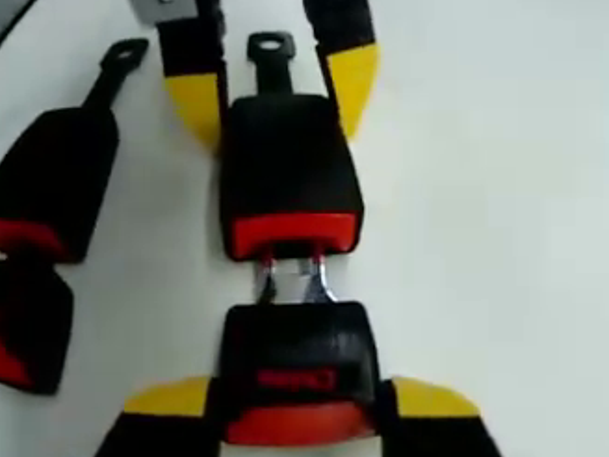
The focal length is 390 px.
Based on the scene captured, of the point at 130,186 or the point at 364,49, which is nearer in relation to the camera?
the point at 364,49

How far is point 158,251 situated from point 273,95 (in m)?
0.084

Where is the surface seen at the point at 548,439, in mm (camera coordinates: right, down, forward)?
(102, 88, 123)

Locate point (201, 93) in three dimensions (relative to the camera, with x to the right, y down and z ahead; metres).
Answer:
(-0.039, -0.052, 0.142)

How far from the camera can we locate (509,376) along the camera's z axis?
0.137 metres

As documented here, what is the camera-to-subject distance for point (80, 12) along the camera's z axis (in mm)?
251

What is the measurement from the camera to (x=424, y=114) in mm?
204

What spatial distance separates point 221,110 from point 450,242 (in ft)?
0.369

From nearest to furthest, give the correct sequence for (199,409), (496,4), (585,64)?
(199,409), (585,64), (496,4)

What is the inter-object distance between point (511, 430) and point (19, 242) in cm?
20.9

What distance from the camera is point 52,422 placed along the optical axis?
0.376ft

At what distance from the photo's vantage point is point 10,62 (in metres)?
0.218

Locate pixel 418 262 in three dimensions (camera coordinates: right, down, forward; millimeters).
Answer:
(48, 15, 159)

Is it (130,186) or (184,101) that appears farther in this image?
(130,186)

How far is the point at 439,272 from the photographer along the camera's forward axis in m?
0.158

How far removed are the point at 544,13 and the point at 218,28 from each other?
35.7 cm

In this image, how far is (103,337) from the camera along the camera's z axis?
134 millimetres

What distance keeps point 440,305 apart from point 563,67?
246mm

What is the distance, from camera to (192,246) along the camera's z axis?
156 millimetres

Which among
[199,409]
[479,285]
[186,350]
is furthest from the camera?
[479,285]

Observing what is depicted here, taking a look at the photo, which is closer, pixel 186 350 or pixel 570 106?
pixel 186 350

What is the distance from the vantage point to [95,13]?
0.247 meters

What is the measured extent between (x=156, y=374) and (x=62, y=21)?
28.9 cm
